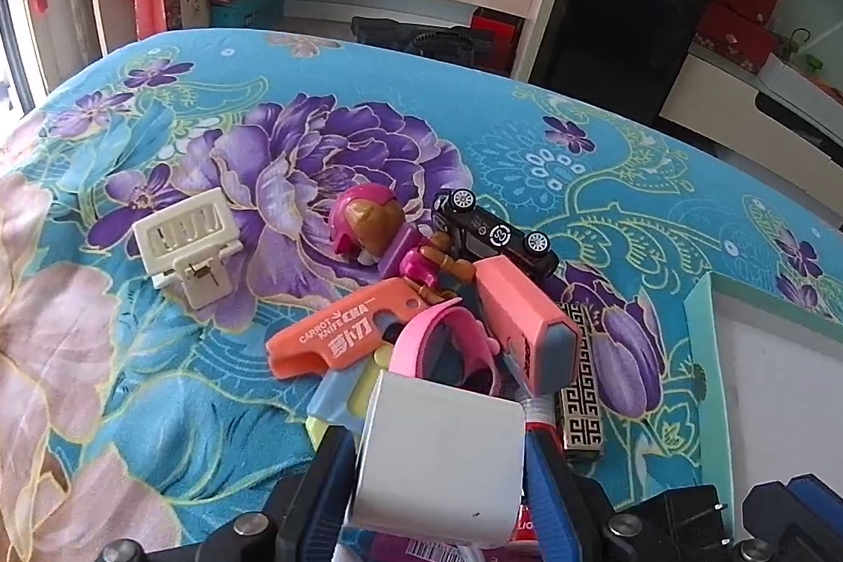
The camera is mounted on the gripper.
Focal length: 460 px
Suppose a sheet of paper hides the photo's right half. Would most of the black adapter at (x=686, y=530) be hidden?
yes
A laser rangefinder at the camera fires one pulse that strikes both the white box-shaped adapter at (x=435, y=458) and the black toy car at (x=496, y=240). Does the reflection off the white box-shaped adapter at (x=435, y=458) come back earlier?
yes
Sweeping across the image from its right edge, which of the black adapter at (x=686, y=530) or the pink toy gun at (x=527, y=313) would the gripper draw level with first?
the black adapter
If the black toy car at (x=496, y=240) and the cream wall socket at (x=188, y=240) swapped places, on which side of the black toy car at (x=496, y=240) would the cream wall socket at (x=188, y=240) then be in the image, right or left?
right
When passing the pink toy gun at (x=527, y=313) over to the cream wall socket at (x=188, y=240), does the object travel rightward in the photo?
no
Trimming the image from the bottom edge upward, which of the cream wall socket at (x=188, y=240) or the black adapter at (x=686, y=530) stays visible longer?
the cream wall socket
